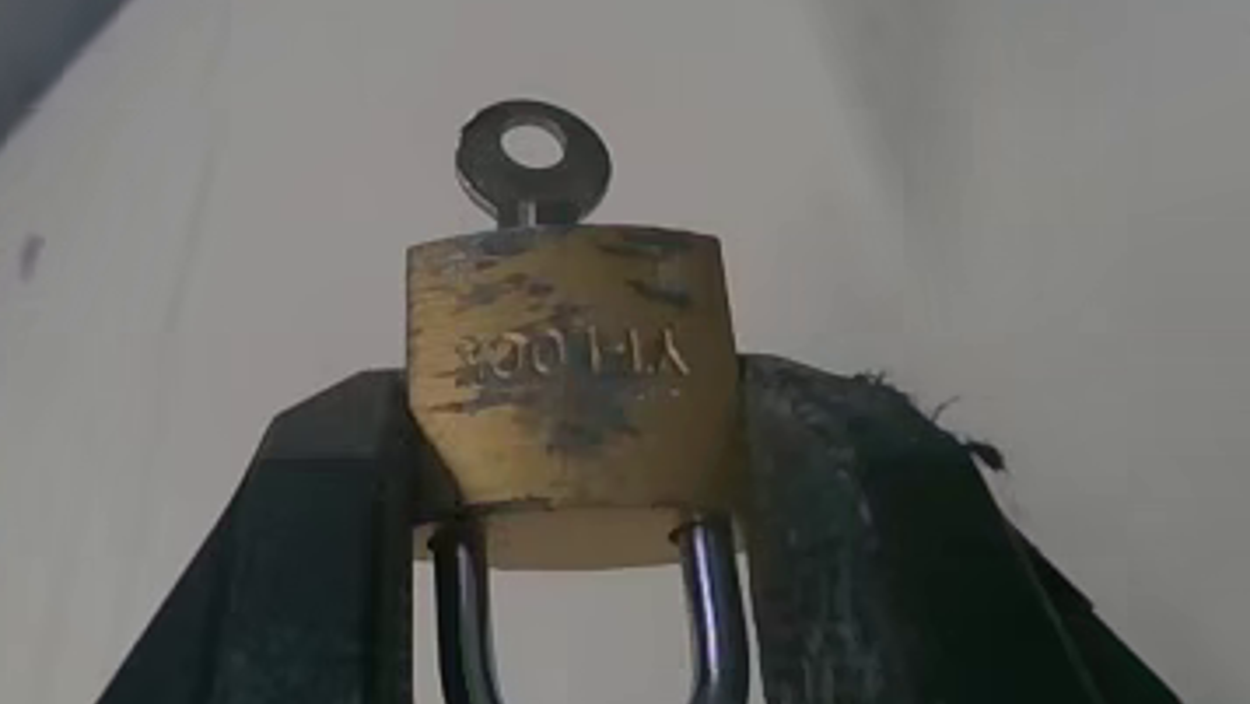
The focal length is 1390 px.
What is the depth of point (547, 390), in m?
0.092
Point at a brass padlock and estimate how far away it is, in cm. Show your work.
Location: (575, 373)
Edge pixels: (432, 464), (744, 451)
Span in pixels = √((744 − 432)² + (464 − 451)²) = 312 px
Real span ≈ 2.1 cm
Distance = focal length × real span ÷ span in pixels = 1390 × 2.1 ÷ 312 = 9.4 cm
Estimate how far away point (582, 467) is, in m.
0.089
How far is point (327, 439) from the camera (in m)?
0.085
